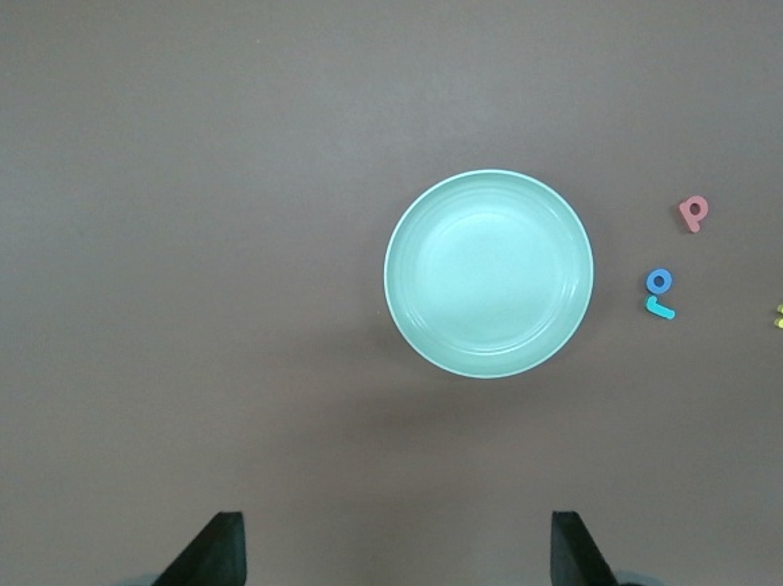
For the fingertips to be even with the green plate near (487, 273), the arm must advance 0.353 metres.
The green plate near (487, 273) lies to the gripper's right.
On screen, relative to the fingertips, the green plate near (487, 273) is higher.
